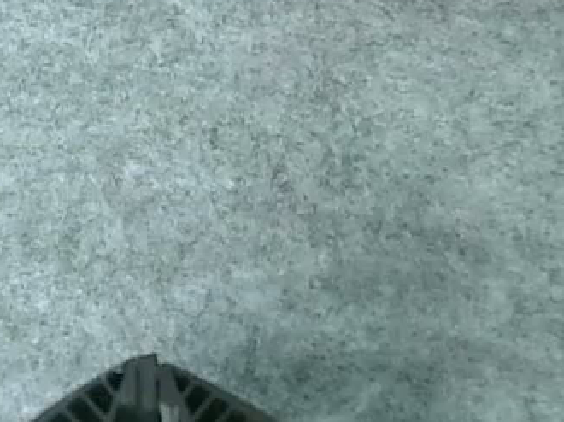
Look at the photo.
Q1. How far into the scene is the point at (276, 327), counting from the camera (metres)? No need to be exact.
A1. 0.18

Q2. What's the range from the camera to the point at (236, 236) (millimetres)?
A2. 189

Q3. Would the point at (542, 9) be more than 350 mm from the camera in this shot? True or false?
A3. false

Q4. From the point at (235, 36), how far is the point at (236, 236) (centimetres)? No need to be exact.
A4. 6

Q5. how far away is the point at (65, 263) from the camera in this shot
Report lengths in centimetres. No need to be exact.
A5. 18

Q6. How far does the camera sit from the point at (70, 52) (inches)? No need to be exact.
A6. 8

